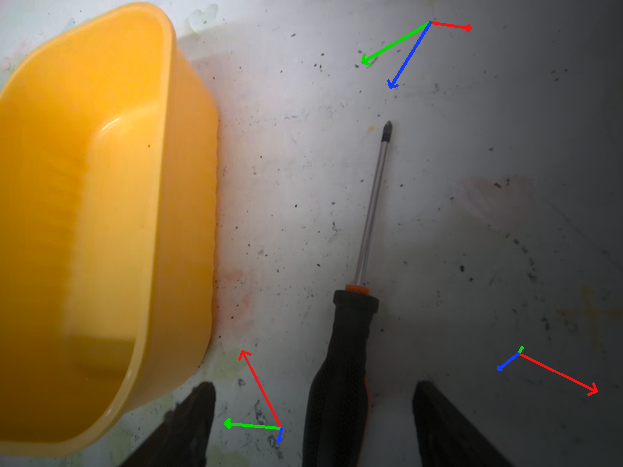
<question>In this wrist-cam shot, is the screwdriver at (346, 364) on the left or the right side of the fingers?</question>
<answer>right</answer>
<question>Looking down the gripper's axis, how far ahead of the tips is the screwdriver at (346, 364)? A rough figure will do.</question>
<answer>3 centimeters</answer>
